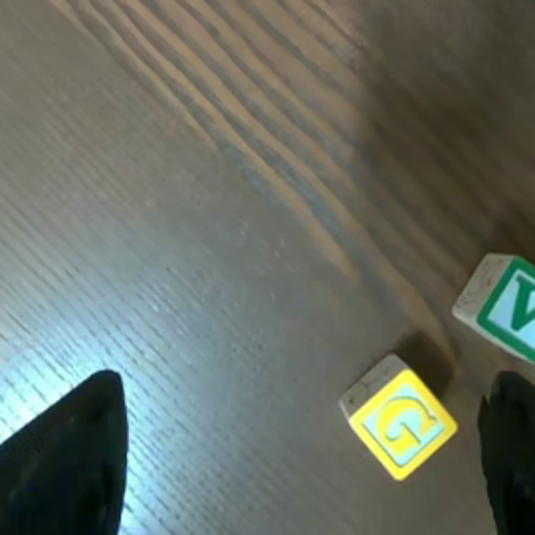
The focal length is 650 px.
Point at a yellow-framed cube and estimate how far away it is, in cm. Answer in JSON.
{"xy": [399, 417], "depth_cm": 23.4}
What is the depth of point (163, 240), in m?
0.263
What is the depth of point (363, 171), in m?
0.271
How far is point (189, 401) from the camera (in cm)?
25.9
